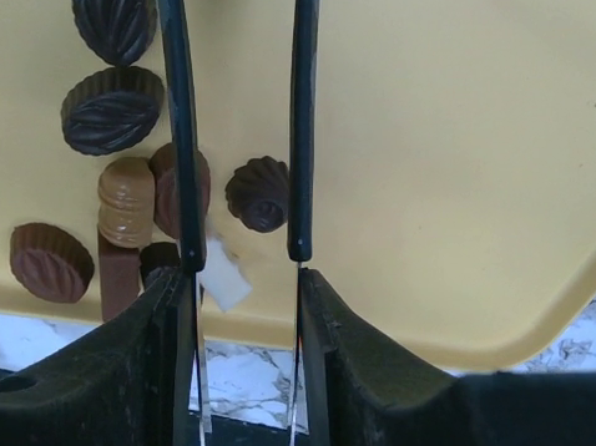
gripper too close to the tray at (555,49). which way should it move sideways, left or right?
Left.
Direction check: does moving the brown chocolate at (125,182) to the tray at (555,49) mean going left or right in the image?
Right.
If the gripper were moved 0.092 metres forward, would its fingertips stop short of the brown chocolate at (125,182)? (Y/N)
N.
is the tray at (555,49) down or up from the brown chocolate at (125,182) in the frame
Up.
